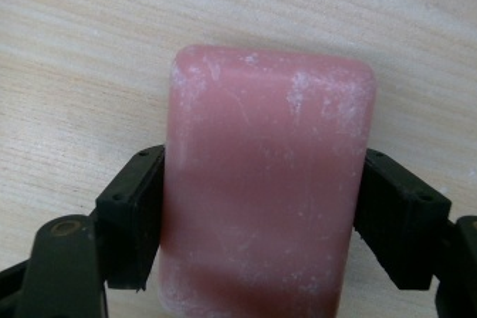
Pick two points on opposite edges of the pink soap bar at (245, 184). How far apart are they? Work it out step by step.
True size ≈ 4.7 cm
Edges: (164, 178), (357, 194)
Size in the image = √((357 − 164)² + (194 − 178)²) = 194 px
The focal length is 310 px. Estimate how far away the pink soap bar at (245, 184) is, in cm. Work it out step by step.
Distance = focal length × true size ÷ size in the image = 310 × 4.7 ÷ 194 = 7.5 cm
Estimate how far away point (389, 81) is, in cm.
10.0
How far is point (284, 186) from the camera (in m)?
0.072
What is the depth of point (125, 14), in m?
0.103
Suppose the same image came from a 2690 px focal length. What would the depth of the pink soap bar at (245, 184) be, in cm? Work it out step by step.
Distance = focal length × true size ÷ size in the image = 2690 × 4.7 ÷ 194 = 65.2 cm
